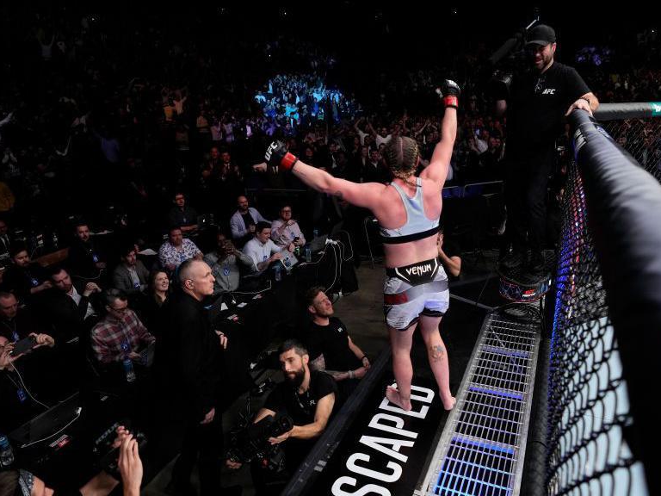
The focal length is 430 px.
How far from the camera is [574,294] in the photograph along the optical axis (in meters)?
1.78

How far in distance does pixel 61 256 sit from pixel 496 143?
36.0 ft

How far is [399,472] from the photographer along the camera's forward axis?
8.53 feet

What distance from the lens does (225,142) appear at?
12749 mm

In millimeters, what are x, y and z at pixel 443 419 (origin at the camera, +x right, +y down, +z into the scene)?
(775, 1172, 2900)

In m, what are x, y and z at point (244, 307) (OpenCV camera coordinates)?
(-1.10, 0.77, 5.62)

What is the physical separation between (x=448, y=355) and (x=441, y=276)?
115 cm

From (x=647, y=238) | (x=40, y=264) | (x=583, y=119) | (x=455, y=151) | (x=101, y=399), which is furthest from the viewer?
(x=455, y=151)

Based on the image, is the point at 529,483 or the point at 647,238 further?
the point at 529,483

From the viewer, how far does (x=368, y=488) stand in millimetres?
2565

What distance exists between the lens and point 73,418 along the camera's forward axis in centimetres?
390

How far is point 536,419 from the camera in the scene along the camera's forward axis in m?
2.52

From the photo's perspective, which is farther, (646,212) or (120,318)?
(120,318)

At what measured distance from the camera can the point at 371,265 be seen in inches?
373

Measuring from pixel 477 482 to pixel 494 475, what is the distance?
0.11 meters

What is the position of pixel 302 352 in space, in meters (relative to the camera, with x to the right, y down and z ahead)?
(-0.25, 0.95, 3.92)

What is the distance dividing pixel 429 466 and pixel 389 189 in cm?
170

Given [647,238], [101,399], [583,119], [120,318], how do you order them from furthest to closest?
[120,318], [101,399], [583,119], [647,238]

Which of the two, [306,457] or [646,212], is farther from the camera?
[306,457]

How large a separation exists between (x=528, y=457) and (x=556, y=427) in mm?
639

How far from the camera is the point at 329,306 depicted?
4.84m

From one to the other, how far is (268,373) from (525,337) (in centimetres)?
368

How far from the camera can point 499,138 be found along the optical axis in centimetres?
1301
